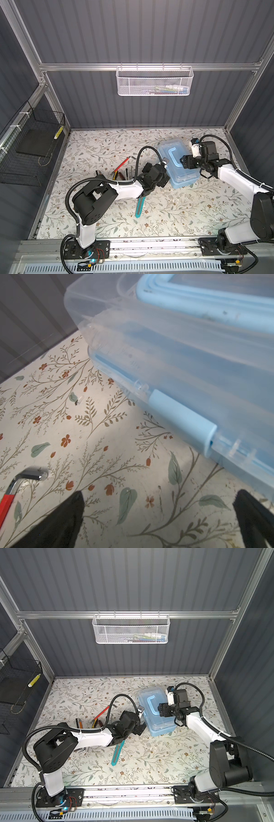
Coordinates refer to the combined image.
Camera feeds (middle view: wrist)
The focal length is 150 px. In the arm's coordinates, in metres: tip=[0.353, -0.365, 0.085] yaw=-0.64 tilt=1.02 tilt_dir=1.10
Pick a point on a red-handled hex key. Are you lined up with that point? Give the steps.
Red-handled hex key: pixel (1, 513)
Spot straight below the gripper: (176, 503)
Error right in the image: about -0.216 m
Error up in the image: about -0.008 m
Image right, in the arm's axes = (cos(yaw), sin(yaw)) = (cos(-0.64), sin(-0.64)) = (0.802, -0.597)
Image up, in the arm's axes = (-sin(yaw), cos(yaw)) = (0.597, 0.802)
Move = error right * image right + error up * image up = -0.216 * (0.802, -0.597) + (-0.008) * (0.597, 0.802) = (-0.178, 0.123) m
New position = tip + move = (0.353, -0.365) + (-0.178, 0.123) = (0.175, -0.242) m
Distance to move = sqrt((-0.178)^2 + 0.123^2) = 0.216 m
Lined up (within 0.02 m)? 0.216 >= 0.02, so no
